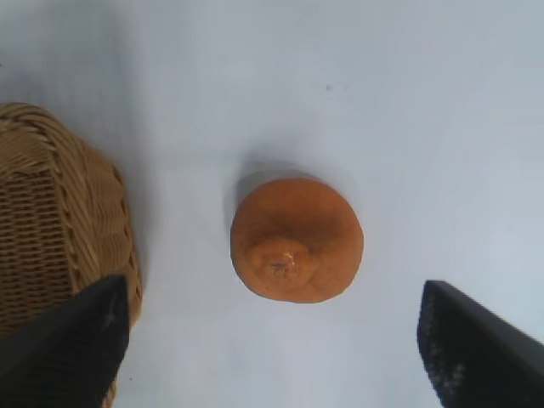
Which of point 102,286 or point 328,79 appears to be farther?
point 328,79

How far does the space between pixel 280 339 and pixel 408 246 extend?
0.112 metres

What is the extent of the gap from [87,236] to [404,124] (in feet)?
0.673

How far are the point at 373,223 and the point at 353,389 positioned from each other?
11.7 centimetres

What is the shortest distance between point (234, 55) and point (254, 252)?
0.146 metres

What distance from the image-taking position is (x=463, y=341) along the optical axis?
98 millimetres

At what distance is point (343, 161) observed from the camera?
0.298 meters

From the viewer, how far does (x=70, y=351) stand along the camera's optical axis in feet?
0.293

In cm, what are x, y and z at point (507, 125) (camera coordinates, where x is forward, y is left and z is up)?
(27.9, -14.8, 4.4)

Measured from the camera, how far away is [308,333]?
30.9cm

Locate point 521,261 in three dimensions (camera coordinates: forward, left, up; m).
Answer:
(0.282, -0.158, -0.043)

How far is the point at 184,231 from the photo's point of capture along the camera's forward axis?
0.321 meters

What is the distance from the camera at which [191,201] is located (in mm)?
319

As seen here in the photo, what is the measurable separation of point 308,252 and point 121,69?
0.649ft

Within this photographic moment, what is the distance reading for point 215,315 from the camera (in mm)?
321

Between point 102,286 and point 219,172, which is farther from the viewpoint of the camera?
point 219,172

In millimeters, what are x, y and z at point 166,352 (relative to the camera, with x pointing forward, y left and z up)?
(329, 82, -119)

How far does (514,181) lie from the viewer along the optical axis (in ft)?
0.919

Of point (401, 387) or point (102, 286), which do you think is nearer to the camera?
point (102, 286)

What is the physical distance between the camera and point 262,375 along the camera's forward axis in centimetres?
31.7

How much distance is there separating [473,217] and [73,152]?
0.801ft
